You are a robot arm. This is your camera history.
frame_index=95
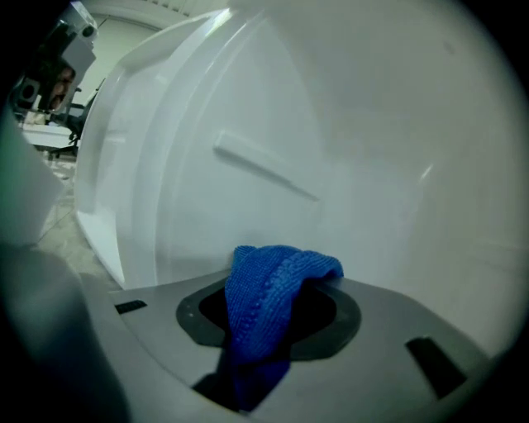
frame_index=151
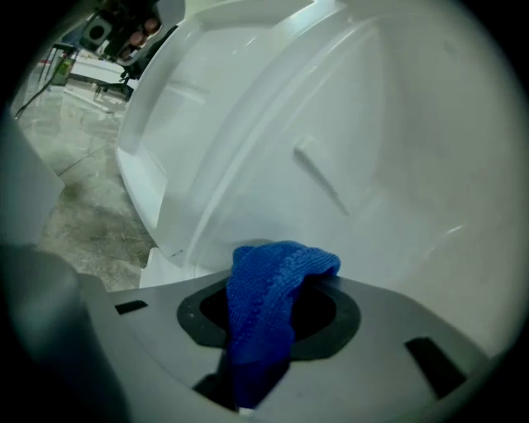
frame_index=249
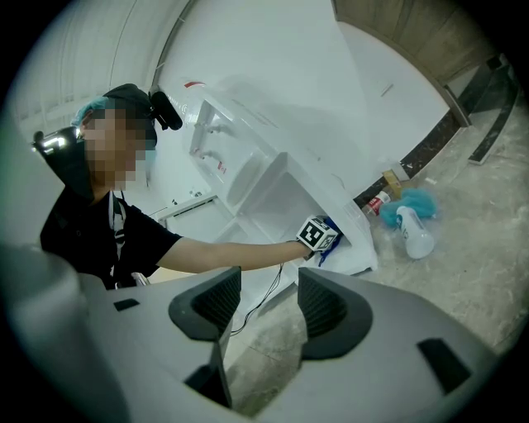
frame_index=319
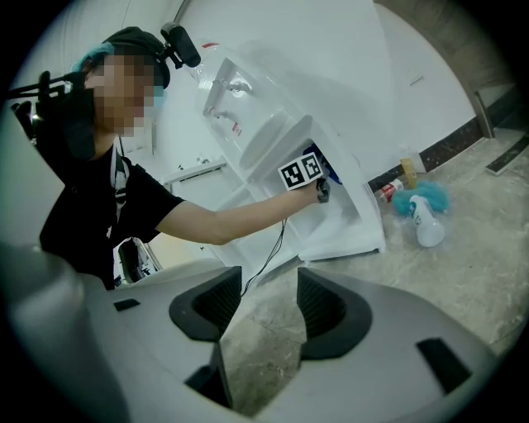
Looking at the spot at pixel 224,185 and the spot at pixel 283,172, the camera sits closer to the spot at pixel 283,172.
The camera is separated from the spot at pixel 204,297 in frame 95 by 5.8 centimeters.
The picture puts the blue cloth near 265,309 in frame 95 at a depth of 5.8 centimeters.
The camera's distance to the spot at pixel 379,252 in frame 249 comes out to 30.0 centimeters.
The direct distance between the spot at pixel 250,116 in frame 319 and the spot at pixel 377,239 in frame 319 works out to 51.0 centimeters.
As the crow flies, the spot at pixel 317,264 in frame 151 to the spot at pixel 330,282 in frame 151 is 1.5 centimeters.
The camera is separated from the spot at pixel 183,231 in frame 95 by 7.7 centimeters.
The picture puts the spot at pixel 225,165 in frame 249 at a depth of 42.6 centimeters.
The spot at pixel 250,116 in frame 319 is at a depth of 33.4 centimeters.
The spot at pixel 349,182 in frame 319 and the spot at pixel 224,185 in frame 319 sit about 87.0 centimeters from each other.
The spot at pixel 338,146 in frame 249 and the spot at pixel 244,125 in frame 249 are 40.6 centimeters apart.
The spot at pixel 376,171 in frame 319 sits 41.9 centimeters from the camera.
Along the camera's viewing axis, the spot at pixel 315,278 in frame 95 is 7.3 centimeters out.
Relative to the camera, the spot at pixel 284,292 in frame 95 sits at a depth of 6.2 centimeters.
